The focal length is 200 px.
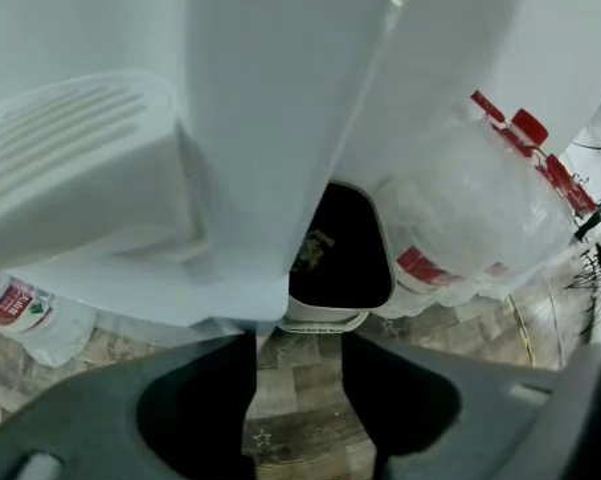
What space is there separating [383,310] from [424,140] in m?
0.40

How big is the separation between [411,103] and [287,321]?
0.45m

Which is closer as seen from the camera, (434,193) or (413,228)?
(434,193)

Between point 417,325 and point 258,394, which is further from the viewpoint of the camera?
point 417,325

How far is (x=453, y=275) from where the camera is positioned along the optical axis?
0.30 meters

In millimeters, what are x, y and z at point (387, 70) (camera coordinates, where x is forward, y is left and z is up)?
(235, -133, 260)

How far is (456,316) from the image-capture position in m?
0.54

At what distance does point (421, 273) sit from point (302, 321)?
238 mm

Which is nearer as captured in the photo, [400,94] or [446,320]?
[400,94]

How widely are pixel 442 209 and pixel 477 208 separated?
4.6cm

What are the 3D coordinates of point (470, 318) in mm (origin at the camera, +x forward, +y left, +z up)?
(546, -593, -274)

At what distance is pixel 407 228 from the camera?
31.6 cm

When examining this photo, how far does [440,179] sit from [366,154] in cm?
16.1

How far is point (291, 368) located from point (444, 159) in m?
0.48

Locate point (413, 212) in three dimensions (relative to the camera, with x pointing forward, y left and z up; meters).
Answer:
(0.283, -0.175, 0.043)

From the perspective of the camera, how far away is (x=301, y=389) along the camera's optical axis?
35.9cm

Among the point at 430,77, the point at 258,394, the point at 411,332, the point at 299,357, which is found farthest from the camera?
the point at 411,332

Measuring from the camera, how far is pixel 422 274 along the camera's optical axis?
33.1cm

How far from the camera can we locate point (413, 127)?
31.7 cm

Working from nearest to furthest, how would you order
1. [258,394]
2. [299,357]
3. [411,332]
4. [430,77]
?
[430,77]
[258,394]
[299,357]
[411,332]

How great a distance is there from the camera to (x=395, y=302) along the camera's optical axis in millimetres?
425

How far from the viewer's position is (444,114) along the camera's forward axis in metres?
0.29

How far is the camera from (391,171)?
38.9cm
